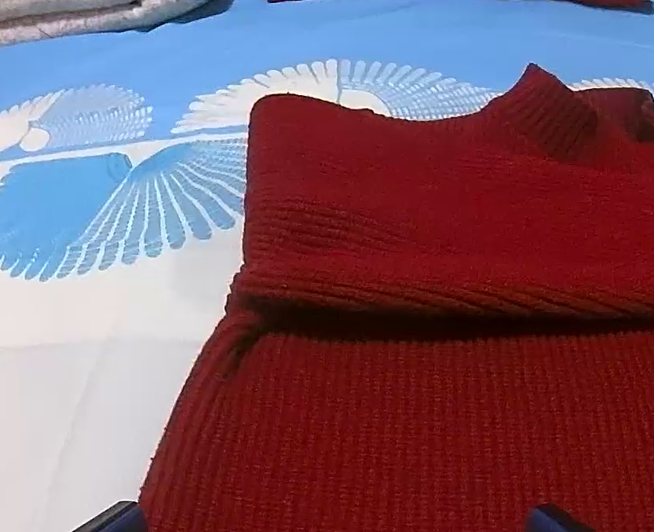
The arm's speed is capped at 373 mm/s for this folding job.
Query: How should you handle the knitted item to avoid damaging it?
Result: Grip a thick fold gently and lift slowly so the ribbed knit doesn't stretch or snag.
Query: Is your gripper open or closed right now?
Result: It looks open, as the two fingertips are well apart at the bottom of the view.
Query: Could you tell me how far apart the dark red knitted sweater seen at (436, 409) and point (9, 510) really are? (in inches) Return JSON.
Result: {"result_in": 7.7}
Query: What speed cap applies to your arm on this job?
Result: 373 mm/s
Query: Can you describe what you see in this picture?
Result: A red ribbed knit garment lies partly folded on a blue and white patterned cloth, with parts of other fabric items at the top edge.
